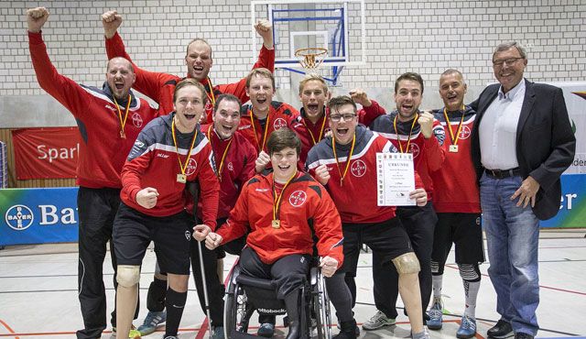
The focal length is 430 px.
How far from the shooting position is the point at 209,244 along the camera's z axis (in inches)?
104

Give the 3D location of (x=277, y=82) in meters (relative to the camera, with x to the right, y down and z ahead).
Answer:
(-0.32, -1.83, 9.21)

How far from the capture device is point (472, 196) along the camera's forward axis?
319 cm

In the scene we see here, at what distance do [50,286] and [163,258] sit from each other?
9.70 feet

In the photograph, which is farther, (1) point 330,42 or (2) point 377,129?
(1) point 330,42

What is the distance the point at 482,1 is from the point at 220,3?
5.44 meters

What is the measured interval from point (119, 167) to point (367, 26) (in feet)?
24.1

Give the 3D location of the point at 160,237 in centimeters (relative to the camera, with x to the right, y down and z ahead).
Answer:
(-84, 44, 278)

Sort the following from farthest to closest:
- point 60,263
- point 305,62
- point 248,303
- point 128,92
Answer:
point 305,62, point 60,263, point 128,92, point 248,303

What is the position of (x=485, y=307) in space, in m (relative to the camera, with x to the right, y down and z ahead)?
(1.74, 1.24, 3.92)

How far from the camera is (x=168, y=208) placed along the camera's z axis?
2793mm

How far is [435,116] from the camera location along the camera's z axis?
3.39 metres

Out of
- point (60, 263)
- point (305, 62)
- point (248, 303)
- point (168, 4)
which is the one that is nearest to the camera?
point (248, 303)

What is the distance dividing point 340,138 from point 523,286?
4.96ft

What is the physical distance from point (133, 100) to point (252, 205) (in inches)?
44.9

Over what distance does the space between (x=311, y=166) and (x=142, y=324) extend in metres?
1.94

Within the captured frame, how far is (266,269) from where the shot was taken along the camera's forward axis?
8.49 feet

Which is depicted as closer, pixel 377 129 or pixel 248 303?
pixel 248 303

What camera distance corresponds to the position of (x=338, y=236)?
2.59 metres

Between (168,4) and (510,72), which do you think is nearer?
(510,72)

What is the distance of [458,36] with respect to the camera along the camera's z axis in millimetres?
9102

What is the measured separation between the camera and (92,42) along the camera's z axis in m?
9.05

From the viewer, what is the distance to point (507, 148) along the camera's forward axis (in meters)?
2.86
